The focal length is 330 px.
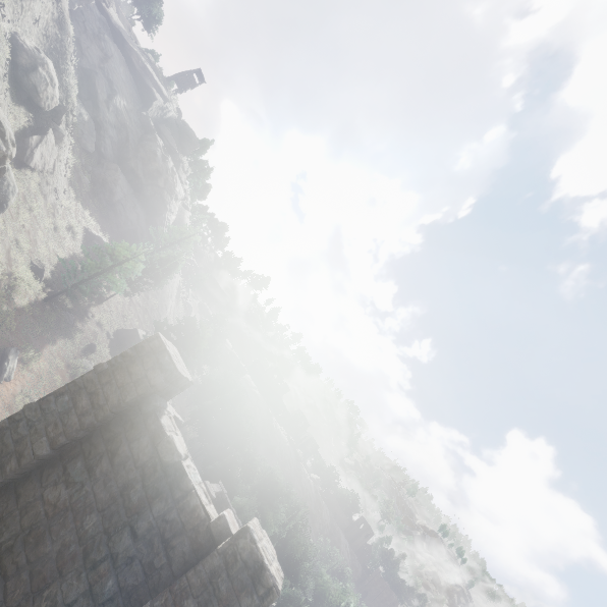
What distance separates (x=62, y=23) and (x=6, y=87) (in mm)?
14538

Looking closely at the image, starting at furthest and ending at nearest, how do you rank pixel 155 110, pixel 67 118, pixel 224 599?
pixel 155 110 → pixel 67 118 → pixel 224 599

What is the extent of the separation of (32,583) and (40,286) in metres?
27.2

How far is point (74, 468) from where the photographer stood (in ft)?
24.1

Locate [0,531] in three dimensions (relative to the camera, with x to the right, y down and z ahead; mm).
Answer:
(-6298, 4717, 6777)

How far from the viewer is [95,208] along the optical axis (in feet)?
145

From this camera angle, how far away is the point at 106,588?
6292 mm

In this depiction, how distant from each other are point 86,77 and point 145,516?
61765 mm

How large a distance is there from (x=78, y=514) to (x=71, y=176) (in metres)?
42.2

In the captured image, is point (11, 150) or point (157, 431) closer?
point (157, 431)

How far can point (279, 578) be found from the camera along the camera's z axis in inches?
252

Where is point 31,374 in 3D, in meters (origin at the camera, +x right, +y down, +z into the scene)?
(-19.29, 5.00, 23.13)

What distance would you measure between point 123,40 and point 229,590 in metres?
74.1

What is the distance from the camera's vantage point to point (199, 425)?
42554 mm

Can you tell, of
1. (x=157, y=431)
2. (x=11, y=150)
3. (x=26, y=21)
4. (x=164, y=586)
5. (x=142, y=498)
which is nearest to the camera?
(x=164, y=586)

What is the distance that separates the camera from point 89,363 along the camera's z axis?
99.1ft

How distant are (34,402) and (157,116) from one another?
237 ft

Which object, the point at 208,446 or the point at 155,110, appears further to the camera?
the point at 155,110

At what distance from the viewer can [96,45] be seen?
161ft

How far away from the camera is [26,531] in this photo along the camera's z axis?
6768 mm

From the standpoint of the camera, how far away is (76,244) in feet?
119

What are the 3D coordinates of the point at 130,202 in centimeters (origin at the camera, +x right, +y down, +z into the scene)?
(-2719, -1584, 5135)
